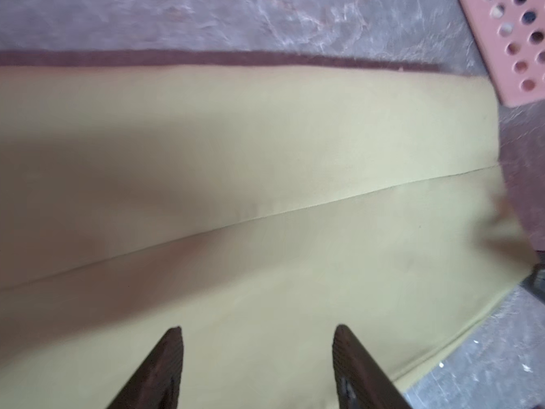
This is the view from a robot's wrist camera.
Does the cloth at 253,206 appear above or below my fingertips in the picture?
above

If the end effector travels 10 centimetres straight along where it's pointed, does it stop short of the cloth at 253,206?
nope

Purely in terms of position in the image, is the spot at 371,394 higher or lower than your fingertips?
lower

